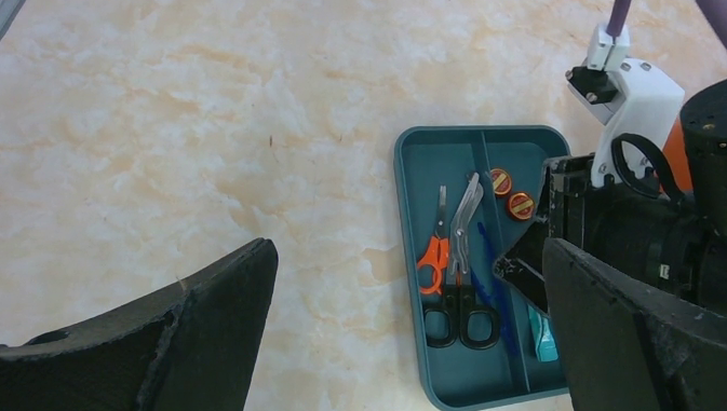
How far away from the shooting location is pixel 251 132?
38.0 centimetres

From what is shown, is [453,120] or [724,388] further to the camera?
[453,120]

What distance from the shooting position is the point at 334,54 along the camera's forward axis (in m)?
0.41

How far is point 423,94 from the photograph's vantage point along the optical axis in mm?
413

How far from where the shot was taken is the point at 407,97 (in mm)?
410

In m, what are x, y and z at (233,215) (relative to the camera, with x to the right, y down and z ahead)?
(-0.096, 0.007, 0.360)

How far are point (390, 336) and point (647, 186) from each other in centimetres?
20.6

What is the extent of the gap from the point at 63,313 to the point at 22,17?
230 millimetres

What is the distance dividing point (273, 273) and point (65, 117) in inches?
11.62

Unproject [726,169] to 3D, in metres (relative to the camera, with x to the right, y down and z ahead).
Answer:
(0.129, -0.013, 0.153)

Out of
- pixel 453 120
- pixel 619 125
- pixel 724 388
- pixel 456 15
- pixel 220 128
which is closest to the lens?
pixel 724 388

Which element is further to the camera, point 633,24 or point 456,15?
point 633,24

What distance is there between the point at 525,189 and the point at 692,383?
13.79 inches

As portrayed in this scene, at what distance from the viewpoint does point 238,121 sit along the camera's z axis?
380mm

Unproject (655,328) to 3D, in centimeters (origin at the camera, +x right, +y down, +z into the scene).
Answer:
(5.2, 2.2, 7.8)

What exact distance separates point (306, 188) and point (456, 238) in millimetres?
128

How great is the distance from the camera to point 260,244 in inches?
5.58

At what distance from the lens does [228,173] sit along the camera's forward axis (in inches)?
14.49

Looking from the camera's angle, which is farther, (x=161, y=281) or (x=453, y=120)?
(x=453, y=120)

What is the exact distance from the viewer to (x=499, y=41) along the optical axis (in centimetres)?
44.2

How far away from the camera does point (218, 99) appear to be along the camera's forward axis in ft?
1.26

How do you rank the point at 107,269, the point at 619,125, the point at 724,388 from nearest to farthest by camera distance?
1. the point at 724,388
2. the point at 619,125
3. the point at 107,269

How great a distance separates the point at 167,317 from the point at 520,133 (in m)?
0.37
